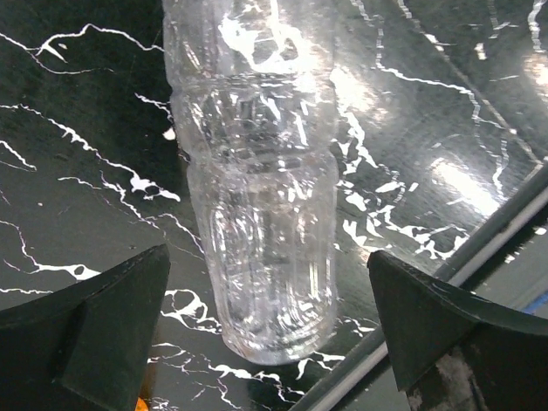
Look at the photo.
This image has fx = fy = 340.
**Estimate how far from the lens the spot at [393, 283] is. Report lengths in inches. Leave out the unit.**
4.6

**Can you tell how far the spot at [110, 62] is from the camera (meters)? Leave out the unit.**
0.150

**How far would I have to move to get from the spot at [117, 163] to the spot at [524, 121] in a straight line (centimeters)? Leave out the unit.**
22.8

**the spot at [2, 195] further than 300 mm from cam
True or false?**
False.

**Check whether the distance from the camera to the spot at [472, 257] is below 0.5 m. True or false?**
True.

